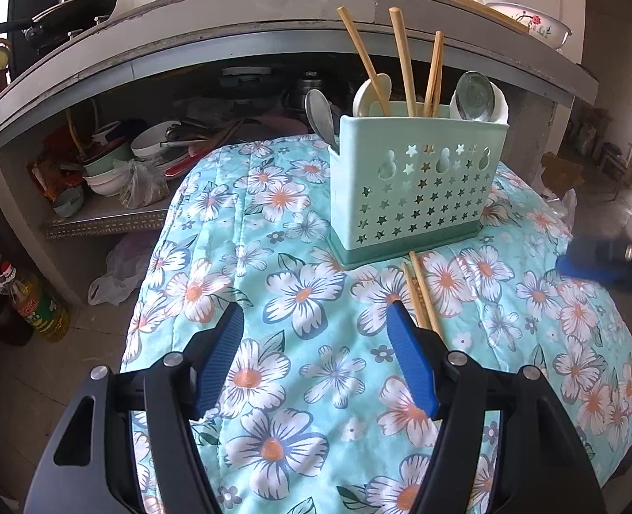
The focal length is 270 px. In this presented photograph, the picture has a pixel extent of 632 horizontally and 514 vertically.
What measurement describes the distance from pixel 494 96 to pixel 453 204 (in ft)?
0.419

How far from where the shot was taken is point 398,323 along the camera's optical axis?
0.345 ft

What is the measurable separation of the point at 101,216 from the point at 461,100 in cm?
77.6

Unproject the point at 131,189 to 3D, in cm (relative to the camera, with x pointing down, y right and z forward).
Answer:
(-15.4, -44.6, 53.0)

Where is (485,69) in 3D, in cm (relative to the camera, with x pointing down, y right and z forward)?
(-32.8, 30.6, 32.6)

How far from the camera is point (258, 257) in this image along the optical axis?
25.9cm

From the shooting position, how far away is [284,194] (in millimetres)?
329

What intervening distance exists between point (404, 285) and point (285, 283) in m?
0.110

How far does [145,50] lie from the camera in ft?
0.789

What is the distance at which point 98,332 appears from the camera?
2.248ft

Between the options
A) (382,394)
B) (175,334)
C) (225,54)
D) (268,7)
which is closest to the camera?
(382,394)

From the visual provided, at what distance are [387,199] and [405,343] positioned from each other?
0.156 meters

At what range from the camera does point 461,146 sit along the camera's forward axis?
8.09 inches

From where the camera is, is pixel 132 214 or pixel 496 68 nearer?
pixel 496 68

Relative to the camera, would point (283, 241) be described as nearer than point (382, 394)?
No

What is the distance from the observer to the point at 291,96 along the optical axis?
73.6 centimetres

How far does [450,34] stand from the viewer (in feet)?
0.859

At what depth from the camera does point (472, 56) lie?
0.298 metres

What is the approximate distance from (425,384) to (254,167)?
0.369 meters

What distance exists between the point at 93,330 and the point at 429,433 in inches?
40.06

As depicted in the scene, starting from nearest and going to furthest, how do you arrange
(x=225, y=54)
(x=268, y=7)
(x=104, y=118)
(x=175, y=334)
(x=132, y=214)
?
(x=175, y=334) → (x=268, y=7) → (x=225, y=54) → (x=132, y=214) → (x=104, y=118)

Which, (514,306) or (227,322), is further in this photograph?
(514,306)

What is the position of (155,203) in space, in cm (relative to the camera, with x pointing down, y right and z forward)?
(-12.1, -38.6, 55.9)
